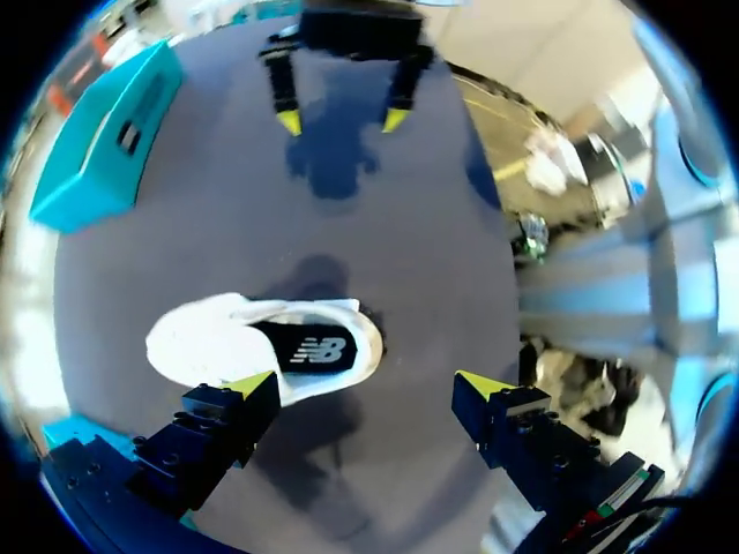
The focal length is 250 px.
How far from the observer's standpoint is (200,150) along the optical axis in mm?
284

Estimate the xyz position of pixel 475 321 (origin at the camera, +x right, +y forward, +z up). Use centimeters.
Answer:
(16.2, 34.0, -5.9)

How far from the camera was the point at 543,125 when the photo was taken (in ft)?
5.384

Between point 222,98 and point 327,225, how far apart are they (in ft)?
1.150

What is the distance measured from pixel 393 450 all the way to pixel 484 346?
210 mm

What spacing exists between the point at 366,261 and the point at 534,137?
2.140 metres

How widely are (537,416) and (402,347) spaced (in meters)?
0.261

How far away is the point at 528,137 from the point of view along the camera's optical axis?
5.034 feet

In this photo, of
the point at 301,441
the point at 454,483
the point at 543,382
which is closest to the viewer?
the point at 301,441

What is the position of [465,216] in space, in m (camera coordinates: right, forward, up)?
(0.156, 0.357, 0.105)

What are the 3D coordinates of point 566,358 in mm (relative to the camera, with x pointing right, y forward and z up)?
(1530, 1350, -585)

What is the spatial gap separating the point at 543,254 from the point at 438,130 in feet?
1.955

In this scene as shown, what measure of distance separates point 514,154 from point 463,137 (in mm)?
1593

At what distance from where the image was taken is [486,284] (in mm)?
351

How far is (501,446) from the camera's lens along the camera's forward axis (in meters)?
0.056

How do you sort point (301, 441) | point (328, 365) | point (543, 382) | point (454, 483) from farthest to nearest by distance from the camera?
point (543, 382) > point (454, 483) > point (301, 441) > point (328, 365)

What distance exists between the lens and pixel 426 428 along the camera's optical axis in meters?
0.308

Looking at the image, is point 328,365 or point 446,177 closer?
point 328,365

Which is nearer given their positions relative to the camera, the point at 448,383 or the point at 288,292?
the point at 288,292

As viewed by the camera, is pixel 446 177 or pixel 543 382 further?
pixel 543 382

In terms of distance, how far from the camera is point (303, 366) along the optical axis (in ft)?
0.792

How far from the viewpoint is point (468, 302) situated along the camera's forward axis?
0.341m

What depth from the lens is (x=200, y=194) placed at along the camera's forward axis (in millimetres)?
280
